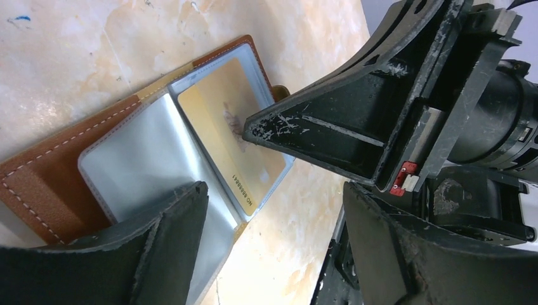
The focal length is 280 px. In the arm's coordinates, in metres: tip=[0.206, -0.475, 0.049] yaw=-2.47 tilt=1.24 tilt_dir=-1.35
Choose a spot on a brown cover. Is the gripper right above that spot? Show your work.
Brown cover: at (45, 194)
Spot straight below the gripper: (238, 188)
Gap right in the image ≈ -0.092 m
Gap up in the image ≈ -0.003 m
Image right, in the arm's axes = (cos(yaw), sin(yaw)) = (cos(-2.47), sin(-2.47)) = (-0.783, -0.622)
Image up, in the arm's axes = (-sin(yaw), cos(yaw)) = (0.622, -0.783)
Move = gap right × image right + gap up × image up = -0.092 × (-0.783, -0.622) + (-0.003) × (0.622, -0.783) = (0.070, 0.060) m
Target = tip + move = (0.206, -0.475) + (0.070, 0.060) = (0.276, -0.415) m
Length of the move = √(0.070² + 0.060²) = 0.092 m
Lined up (within 0.02 m)? 0.092 ≥ 0.02, so no
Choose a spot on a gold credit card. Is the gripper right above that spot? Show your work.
Gold credit card: at (217, 101)
Spot straight below the gripper: (238, 188)
Gap right in the image ≈ -0.021 m
Gap up in the image ≈ 0.049 m
Image right, in the arm's axes = (cos(yaw), sin(yaw)) = (cos(-2.47), sin(-2.47)) = (-0.783, -0.622)
Image up, in the arm's axes = (-sin(yaw), cos(yaw)) = (0.622, -0.783)
Move = gap right × image right + gap up × image up = -0.021 × (-0.783, -0.622) + 0.049 × (0.622, -0.783) = (0.047, -0.025) m
Target = tip + move = (0.206, -0.475) + (0.047, -0.025) = (0.253, -0.500) m
Length of the move = √(0.047² + (-0.025)²) = 0.053 m
Lined up (within 0.02 m)? 0.053 ≥ 0.02, so no
